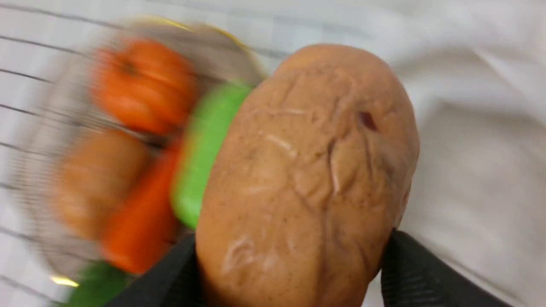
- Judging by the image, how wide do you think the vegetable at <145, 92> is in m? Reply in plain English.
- The width across the vegetable at <145, 92> works out to 0.085m.
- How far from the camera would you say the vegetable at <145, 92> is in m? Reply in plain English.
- The range from the camera to the vegetable at <145, 92> is 0.319m.
